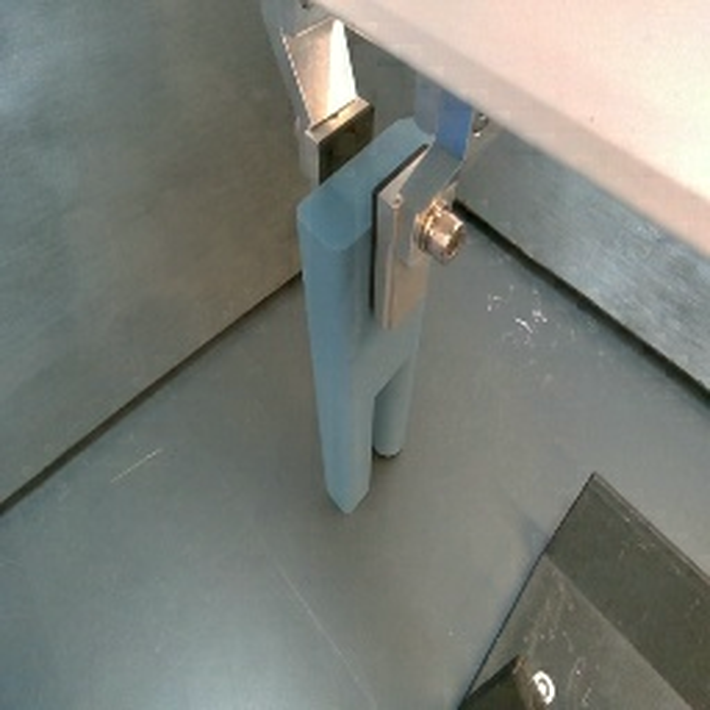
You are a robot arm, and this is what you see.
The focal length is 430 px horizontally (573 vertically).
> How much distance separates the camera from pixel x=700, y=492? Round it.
25 centimeters
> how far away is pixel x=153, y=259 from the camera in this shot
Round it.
26 centimeters
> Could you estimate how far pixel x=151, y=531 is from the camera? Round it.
23 centimeters
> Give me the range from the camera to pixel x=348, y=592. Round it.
22 centimeters
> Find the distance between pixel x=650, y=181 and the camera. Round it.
6 centimeters
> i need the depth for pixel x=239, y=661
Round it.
20 centimeters
